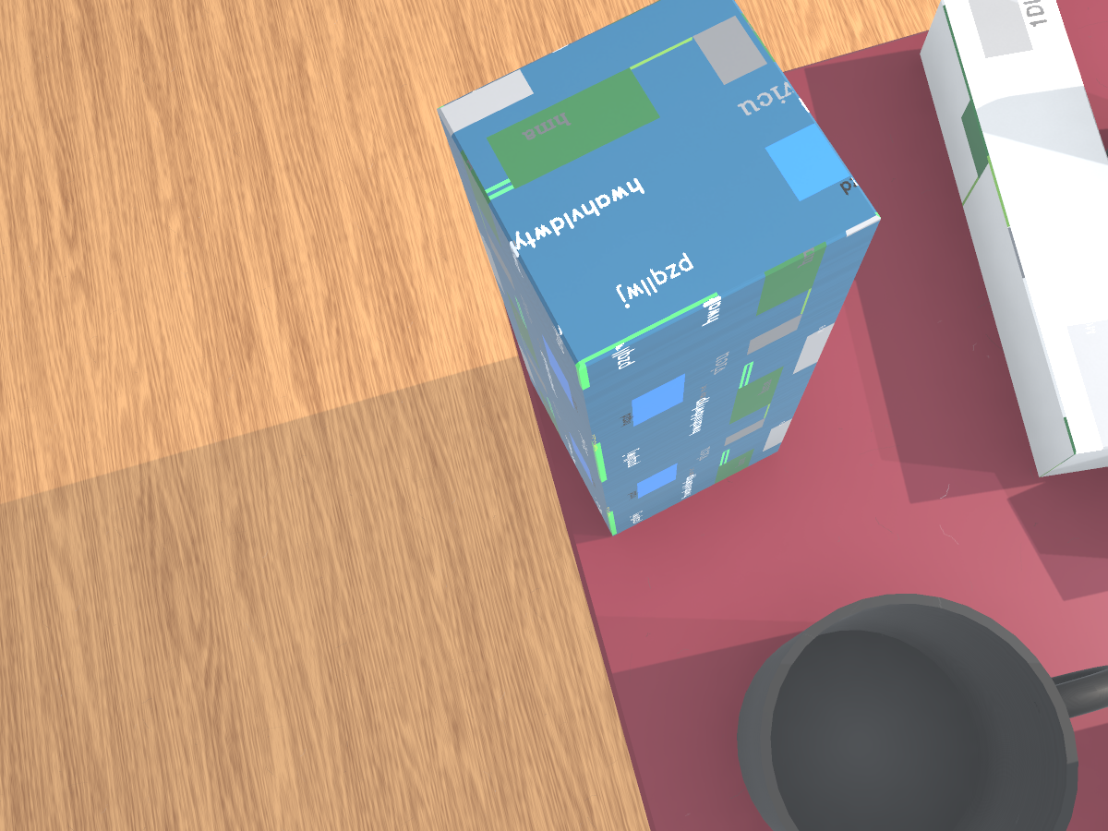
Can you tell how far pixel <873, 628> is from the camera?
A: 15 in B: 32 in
A: 15 in
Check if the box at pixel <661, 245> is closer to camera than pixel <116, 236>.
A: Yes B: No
A: Yes
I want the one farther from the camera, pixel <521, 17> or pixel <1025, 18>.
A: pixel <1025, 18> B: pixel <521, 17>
B: pixel <521, 17>
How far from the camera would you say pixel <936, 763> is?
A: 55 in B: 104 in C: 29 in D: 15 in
D: 15 in
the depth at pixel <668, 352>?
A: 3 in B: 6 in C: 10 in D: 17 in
C: 10 in
